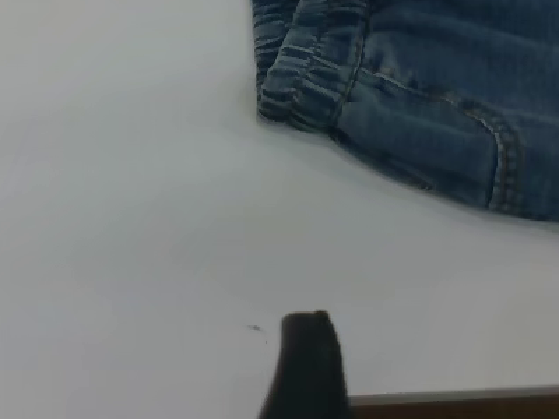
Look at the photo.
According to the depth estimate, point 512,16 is forty-five centimetres from the camera.
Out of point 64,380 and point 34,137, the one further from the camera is point 34,137.
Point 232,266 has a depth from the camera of forty-two centimetres.
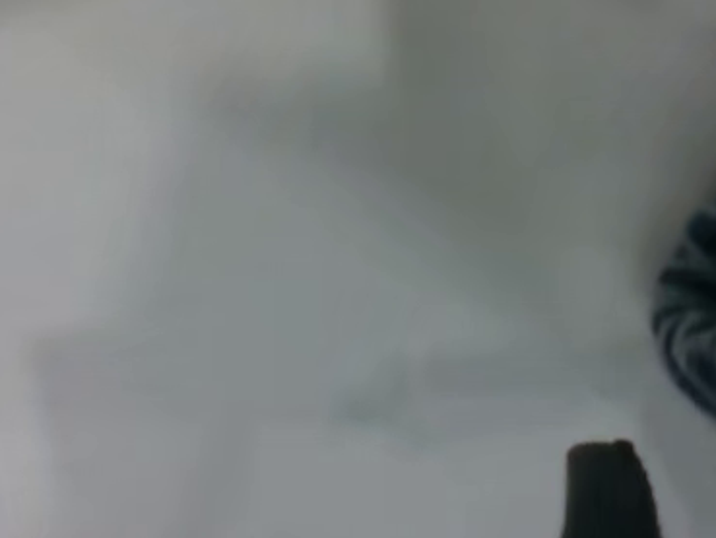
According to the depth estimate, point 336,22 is twelve centimetres from the camera.
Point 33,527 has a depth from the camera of thirteen centimetres.
